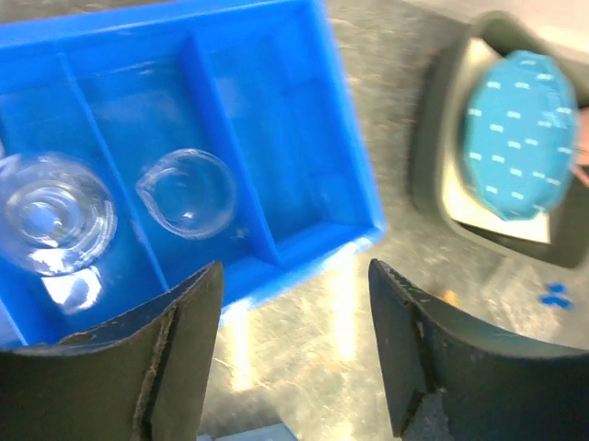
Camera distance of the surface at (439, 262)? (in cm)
45.6

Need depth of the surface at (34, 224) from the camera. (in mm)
205

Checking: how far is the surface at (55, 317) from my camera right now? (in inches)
10.3

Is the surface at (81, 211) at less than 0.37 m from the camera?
yes

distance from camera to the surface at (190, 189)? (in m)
0.300

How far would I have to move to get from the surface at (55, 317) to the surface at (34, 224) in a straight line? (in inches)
3.7

